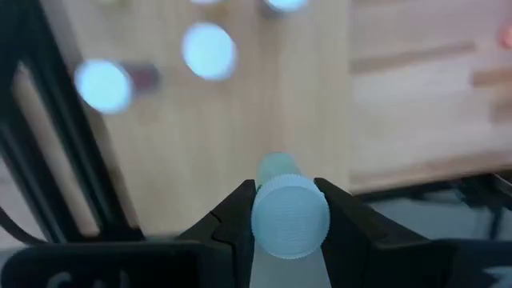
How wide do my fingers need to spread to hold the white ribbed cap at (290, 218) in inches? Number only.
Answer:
0.9
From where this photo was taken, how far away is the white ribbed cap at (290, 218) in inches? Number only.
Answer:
3.1
